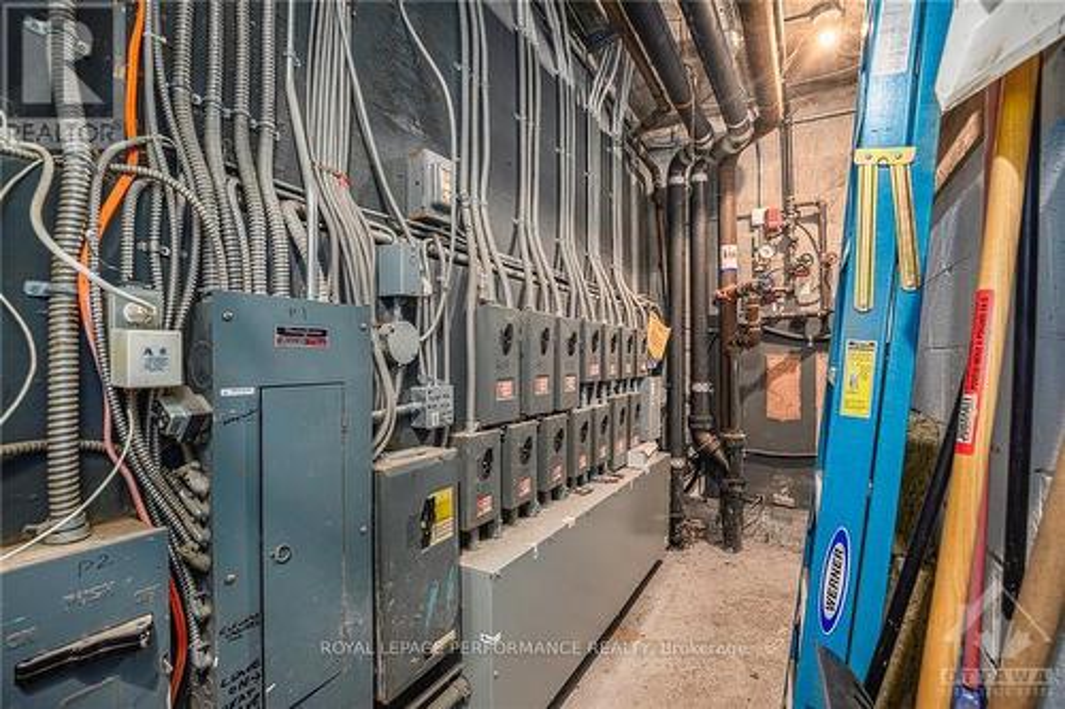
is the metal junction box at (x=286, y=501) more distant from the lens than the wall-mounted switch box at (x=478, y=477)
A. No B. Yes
A.
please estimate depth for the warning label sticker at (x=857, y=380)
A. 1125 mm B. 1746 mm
A.
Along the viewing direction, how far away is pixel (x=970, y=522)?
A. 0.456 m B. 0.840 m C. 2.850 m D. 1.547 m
B.
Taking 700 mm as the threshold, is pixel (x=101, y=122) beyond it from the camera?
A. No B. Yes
B.
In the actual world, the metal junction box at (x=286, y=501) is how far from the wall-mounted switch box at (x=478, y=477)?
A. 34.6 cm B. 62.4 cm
B.
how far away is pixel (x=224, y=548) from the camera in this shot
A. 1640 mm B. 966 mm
B.
